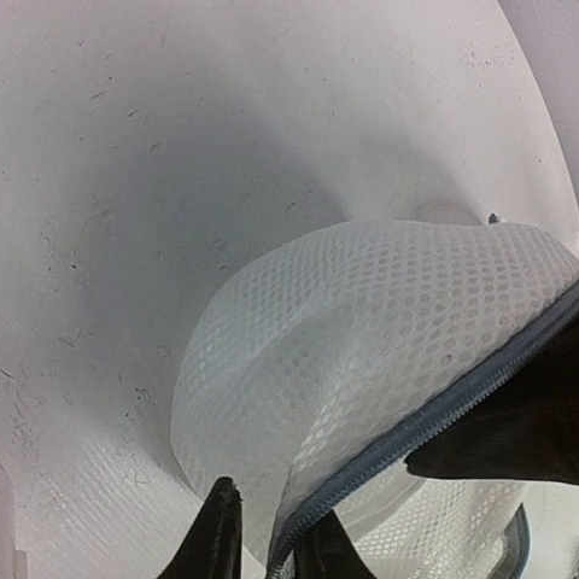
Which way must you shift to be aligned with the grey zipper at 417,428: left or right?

right

